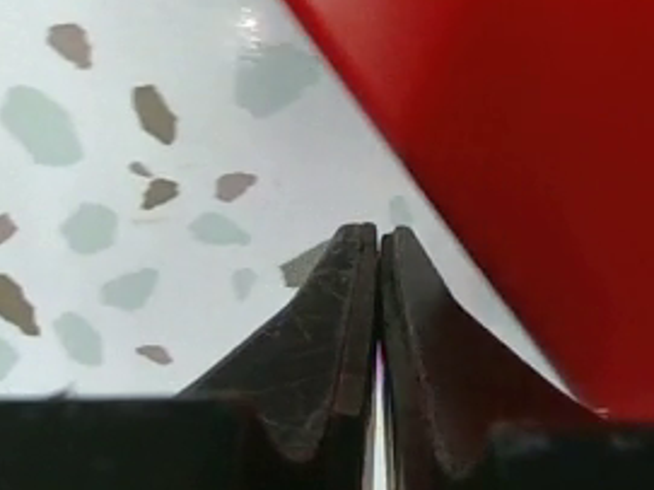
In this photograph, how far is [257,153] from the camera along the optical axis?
20.6 cm

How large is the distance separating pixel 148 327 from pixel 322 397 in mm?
156

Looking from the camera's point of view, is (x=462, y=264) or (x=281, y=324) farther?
(x=462, y=264)

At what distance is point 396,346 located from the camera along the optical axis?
0.329 ft

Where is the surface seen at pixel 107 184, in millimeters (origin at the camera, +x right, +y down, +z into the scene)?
(-49, -14, 218)

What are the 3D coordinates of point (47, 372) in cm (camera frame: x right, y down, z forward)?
(-7.0, 3.2, 24.9)

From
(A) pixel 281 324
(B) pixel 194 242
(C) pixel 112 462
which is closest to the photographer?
(C) pixel 112 462

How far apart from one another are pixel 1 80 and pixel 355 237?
110 millimetres

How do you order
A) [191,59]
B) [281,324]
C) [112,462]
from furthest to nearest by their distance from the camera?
[191,59] → [281,324] → [112,462]

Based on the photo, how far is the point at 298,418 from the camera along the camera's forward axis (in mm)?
79

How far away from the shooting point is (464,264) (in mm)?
208

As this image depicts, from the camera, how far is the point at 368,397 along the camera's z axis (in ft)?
0.30

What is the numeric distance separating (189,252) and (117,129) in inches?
1.29

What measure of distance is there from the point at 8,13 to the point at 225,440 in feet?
0.62

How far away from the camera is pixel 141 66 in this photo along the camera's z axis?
7.94 inches

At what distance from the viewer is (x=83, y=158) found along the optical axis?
21.6cm

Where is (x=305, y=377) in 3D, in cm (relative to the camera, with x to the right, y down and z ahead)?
(-0.2, 1.2, 8.9)

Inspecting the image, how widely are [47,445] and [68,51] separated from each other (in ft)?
0.59

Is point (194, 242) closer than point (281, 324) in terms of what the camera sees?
No

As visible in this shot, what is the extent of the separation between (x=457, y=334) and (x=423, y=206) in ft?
0.34

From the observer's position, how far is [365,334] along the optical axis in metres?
0.10

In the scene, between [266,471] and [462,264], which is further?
[462,264]

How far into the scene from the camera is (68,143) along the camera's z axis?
0.21m
